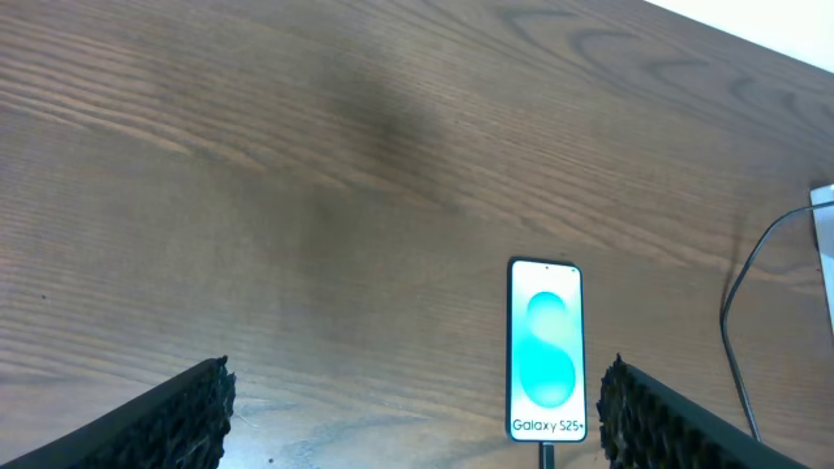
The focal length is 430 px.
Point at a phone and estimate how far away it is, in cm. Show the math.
Position in the image: (545, 327)
Endpoints: (546, 261), (546, 440)
Span in the image = 440 − 261 = 179 px
Real span ≈ 15.8 cm
Depth = focal length × real span ÷ span in the image = 430 × 15.8 ÷ 179 = 38.0 cm
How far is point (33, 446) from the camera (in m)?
0.274
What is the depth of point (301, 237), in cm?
35.4
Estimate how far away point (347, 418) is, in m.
0.330
